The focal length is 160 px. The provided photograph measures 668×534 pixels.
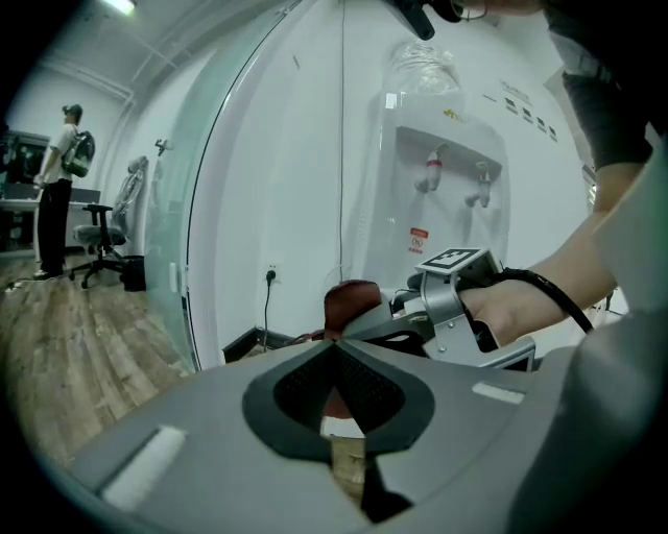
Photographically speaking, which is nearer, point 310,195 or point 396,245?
point 396,245

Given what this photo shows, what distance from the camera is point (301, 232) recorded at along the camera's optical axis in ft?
1.879

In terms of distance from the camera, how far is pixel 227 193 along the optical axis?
1.335 ft

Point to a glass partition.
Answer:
(173, 214)

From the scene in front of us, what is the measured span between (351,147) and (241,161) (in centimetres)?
38.2

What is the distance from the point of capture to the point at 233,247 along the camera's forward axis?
1.580ft

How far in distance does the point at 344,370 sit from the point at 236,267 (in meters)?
0.553

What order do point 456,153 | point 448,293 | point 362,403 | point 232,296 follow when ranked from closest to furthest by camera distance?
point 362,403
point 448,293
point 456,153
point 232,296

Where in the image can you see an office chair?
[102, 240]

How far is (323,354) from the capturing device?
91 millimetres

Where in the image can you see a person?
(57, 188)

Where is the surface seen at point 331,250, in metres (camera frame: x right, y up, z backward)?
(-0.007, 0.049, -0.562)

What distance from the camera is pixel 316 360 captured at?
0.085 meters

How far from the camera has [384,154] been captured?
22.3 cm

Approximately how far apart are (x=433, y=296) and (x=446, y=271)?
0.027 meters

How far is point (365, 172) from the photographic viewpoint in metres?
0.497

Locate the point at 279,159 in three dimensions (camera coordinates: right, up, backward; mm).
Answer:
(-218, 427, -549)

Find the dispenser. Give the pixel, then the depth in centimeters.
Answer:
(444,198), 24.9 centimeters

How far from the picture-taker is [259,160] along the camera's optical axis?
0.490 meters

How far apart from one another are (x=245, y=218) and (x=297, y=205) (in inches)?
7.68

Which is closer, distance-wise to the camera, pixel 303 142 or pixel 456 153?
pixel 456 153
